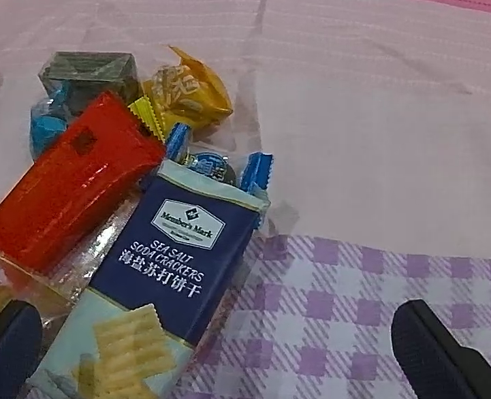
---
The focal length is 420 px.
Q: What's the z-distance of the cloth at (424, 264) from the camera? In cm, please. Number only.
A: 18.0
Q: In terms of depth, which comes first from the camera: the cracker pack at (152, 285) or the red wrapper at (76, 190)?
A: cracker pack
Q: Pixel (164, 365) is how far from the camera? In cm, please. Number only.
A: 13.3
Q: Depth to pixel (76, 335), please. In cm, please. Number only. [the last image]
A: 13.8
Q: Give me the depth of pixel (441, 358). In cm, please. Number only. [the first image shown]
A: 8.0
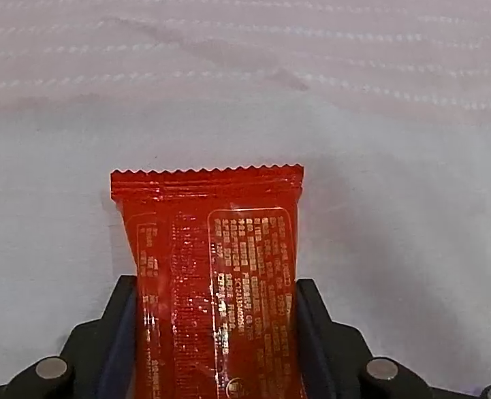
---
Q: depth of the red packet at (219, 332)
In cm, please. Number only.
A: 10.3
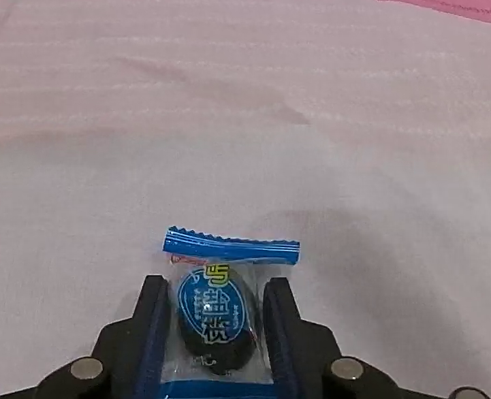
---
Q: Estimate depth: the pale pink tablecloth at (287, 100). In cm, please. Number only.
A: 17.6
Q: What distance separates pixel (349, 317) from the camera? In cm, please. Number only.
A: 12.8
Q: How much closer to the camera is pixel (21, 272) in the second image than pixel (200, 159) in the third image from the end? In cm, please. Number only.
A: 7.7
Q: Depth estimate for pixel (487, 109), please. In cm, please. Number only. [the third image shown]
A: 18.9
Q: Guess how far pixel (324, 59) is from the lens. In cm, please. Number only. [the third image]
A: 19.4
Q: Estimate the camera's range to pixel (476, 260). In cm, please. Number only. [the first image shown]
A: 17.9
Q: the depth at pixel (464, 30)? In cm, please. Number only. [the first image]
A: 26.7
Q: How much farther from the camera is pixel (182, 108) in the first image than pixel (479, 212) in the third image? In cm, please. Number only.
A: 5.2
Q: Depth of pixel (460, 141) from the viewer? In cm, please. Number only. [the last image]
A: 17.5
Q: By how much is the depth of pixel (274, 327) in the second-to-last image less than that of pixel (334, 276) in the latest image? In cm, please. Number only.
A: 3.1
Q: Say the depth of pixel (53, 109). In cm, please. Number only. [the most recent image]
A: 16.0
